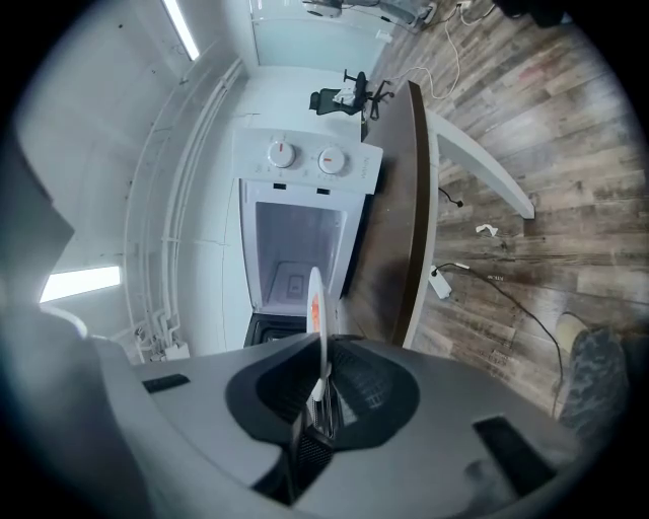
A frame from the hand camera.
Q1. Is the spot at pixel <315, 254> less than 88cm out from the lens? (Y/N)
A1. Y

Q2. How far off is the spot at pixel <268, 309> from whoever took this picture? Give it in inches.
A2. 14.9in

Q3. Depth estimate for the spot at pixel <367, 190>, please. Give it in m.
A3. 0.233m

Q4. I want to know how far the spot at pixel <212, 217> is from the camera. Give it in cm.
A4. 203.0cm

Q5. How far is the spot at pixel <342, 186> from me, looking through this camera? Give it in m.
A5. 0.231m

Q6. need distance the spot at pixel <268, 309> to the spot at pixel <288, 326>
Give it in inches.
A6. 2.8in

